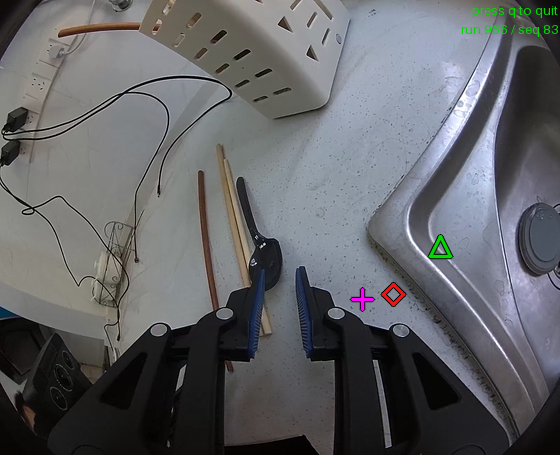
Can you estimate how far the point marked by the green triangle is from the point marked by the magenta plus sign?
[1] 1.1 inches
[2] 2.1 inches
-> [2] 2.1 inches
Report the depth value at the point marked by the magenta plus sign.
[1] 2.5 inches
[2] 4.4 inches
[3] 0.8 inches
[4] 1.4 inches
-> [2] 4.4 inches
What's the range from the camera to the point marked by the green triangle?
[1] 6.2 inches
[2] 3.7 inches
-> [2] 3.7 inches
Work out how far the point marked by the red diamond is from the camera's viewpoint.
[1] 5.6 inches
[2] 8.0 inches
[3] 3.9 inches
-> [3] 3.9 inches
